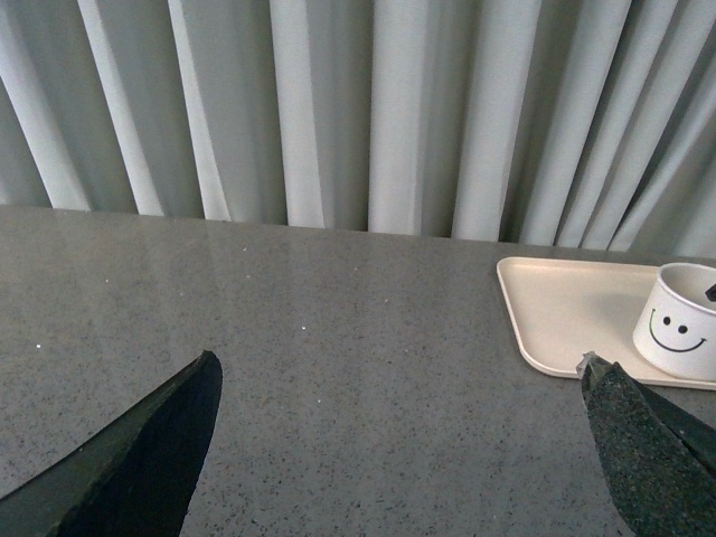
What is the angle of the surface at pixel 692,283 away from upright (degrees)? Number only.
28

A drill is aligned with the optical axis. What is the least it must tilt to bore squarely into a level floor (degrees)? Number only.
59

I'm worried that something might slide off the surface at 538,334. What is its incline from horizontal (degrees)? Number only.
1

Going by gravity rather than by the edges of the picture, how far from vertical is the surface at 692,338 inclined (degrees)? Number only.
6

